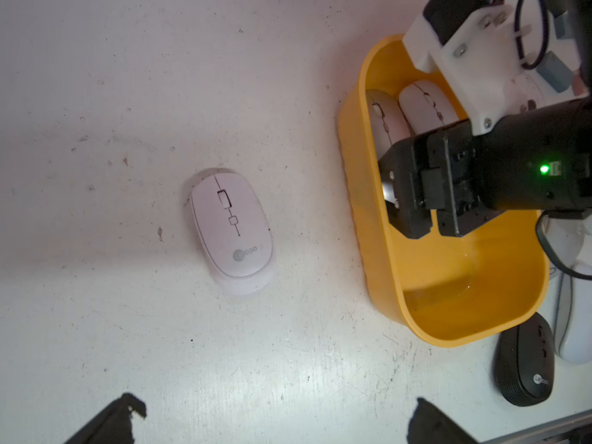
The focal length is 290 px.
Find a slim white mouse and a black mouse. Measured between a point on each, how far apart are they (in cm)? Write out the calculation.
Slim white mouse: pixel (230, 216), depth ≈ 23.6 cm
Black mouse: pixel (523, 369), depth ≈ 30.4 cm
Difference across the image ≈ 33.1 cm
Depth difference = 30.4 − 23.6 = 6.8 cm
Straight-line distance = √(difference across the image² + depth difference²) = √(33.1² + 6.8²) = 33.8 cm
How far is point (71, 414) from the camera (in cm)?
22.5
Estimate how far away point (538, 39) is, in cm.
19.1
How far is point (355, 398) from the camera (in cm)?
28.2
